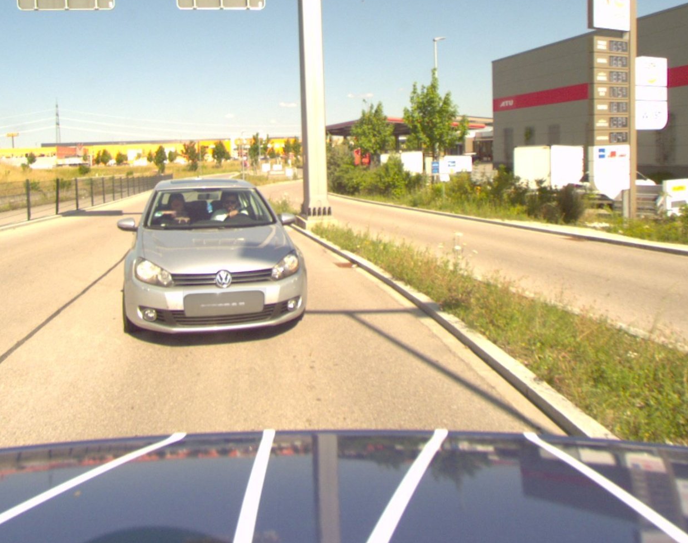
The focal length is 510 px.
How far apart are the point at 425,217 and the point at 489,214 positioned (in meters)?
2.06

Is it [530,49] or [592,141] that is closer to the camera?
[592,141]

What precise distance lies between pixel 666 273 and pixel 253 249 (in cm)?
688

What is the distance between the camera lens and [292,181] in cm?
4876

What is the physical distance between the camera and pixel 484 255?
10217mm

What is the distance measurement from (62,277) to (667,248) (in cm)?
1151

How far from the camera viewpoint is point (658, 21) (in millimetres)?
27647

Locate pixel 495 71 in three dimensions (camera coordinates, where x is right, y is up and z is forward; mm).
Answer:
(11853, 16018, 40611)

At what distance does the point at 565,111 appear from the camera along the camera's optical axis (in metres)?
34.7

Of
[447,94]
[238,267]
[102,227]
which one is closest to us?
[238,267]

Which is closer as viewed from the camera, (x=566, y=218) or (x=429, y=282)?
(x=429, y=282)

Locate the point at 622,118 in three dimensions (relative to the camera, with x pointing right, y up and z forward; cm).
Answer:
(679, 389, 1332)

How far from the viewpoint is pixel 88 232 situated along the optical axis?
13580mm

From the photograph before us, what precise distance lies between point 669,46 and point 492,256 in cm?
2500

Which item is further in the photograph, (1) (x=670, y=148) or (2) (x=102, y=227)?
(1) (x=670, y=148)

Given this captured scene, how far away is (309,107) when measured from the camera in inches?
488

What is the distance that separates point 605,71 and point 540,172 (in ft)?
31.4

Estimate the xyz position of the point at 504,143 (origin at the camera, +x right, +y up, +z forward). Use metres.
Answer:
(12.25, 10.24, 40.91)

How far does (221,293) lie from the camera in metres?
4.20

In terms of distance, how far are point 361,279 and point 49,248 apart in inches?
289

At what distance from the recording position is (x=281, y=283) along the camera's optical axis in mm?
4765

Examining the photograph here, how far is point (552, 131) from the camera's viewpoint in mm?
36072

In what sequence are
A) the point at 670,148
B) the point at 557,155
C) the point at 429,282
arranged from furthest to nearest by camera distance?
1. the point at 670,148
2. the point at 557,155
3. the point at 429,282
